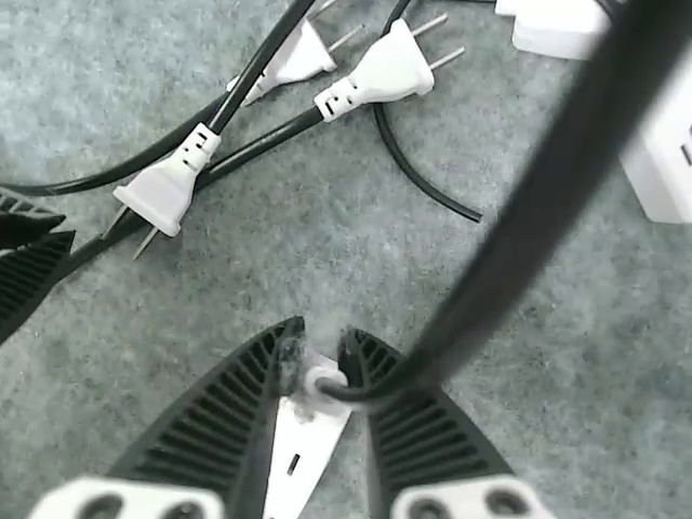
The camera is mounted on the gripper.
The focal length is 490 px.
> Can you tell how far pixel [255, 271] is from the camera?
Approximately 7 inches.
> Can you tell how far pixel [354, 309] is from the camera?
Approximately 7 inches.
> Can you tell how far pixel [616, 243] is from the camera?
Approximately 7 inches.
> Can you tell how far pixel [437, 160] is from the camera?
Approximately 7 inches.
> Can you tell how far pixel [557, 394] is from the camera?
Approximately 6 inches.
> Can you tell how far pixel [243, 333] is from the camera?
Approximately 7 inches.
